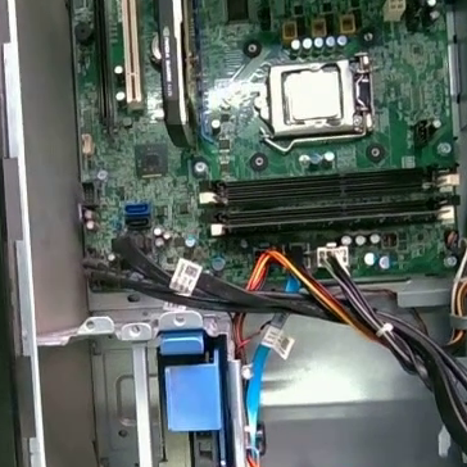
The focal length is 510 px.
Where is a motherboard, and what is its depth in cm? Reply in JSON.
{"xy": [253, 122], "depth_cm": 33.4}
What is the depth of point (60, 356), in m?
0.297
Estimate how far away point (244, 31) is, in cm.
33.3
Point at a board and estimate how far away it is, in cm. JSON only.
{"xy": [132, 164], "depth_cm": 34.1}
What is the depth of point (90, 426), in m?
0.342
